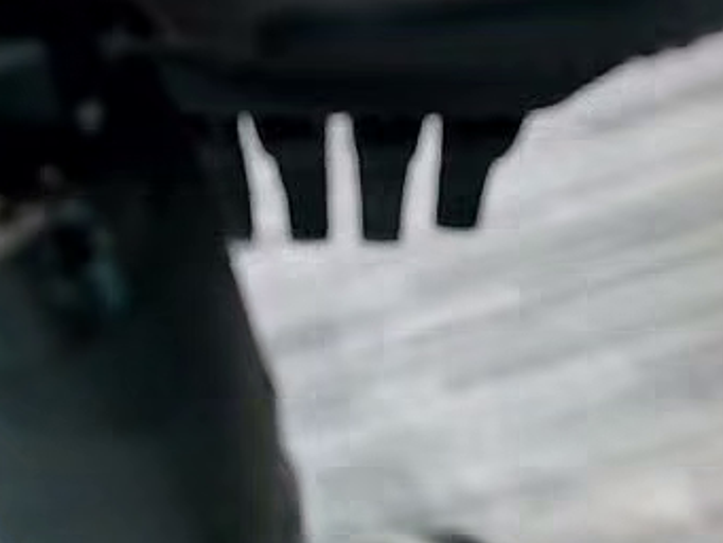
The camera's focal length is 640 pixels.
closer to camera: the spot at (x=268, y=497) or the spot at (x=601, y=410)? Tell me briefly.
The spot at (x=268, y=497).
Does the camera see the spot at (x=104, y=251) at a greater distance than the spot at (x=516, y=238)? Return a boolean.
False
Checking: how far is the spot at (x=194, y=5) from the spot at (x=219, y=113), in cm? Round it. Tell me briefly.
Close to 3 cm.
